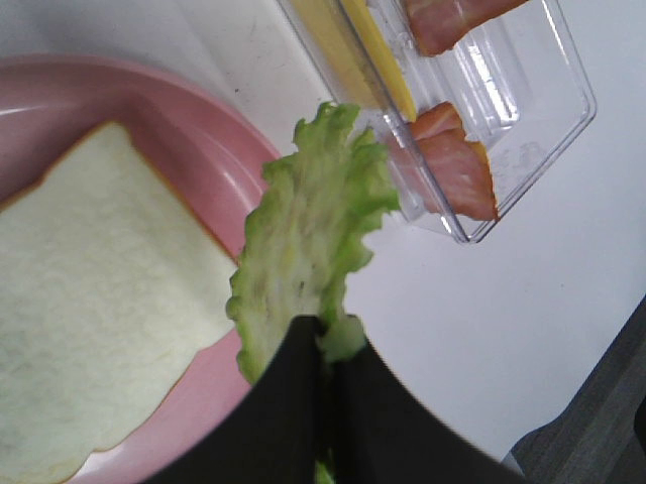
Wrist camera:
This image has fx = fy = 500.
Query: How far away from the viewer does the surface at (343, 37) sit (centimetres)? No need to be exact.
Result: 23
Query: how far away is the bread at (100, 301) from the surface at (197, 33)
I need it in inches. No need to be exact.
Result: 5
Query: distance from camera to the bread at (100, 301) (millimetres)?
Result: 203
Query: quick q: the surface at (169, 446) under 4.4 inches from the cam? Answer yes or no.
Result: no
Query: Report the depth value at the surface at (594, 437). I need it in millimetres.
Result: 1587
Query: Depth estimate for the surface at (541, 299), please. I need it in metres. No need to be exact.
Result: 0.37
